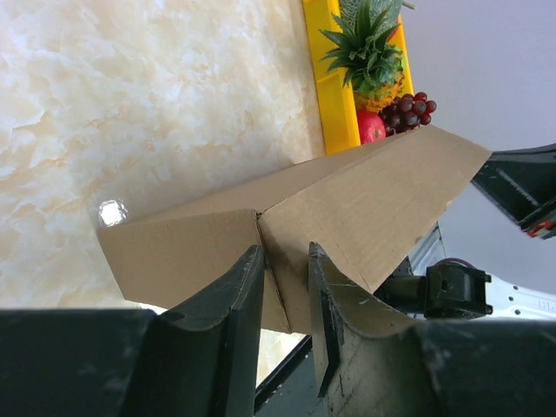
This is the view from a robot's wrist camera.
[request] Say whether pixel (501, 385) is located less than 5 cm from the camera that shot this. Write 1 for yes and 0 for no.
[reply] 1
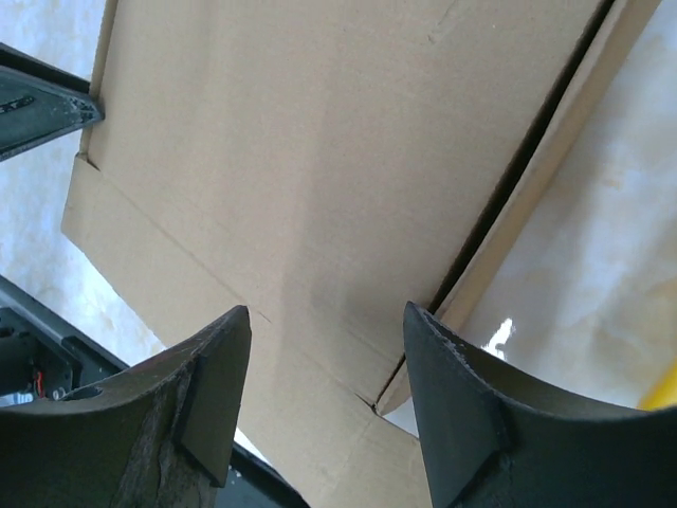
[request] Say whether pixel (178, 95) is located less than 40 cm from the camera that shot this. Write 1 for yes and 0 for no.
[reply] 1
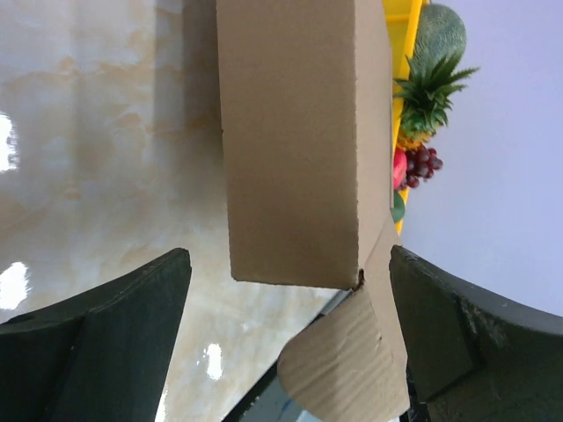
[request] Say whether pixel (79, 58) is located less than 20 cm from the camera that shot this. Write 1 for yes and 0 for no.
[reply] 1
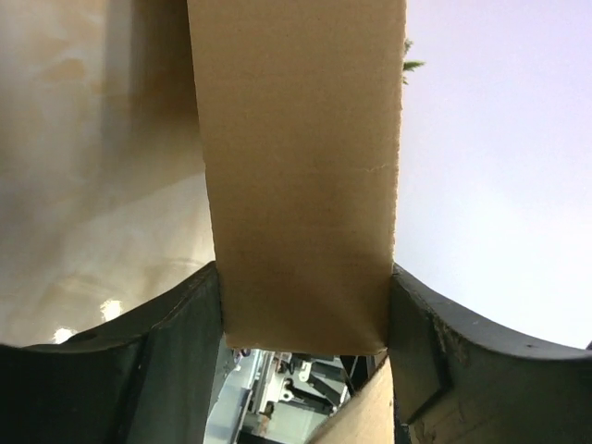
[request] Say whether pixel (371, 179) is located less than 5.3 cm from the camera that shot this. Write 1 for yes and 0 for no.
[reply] 0
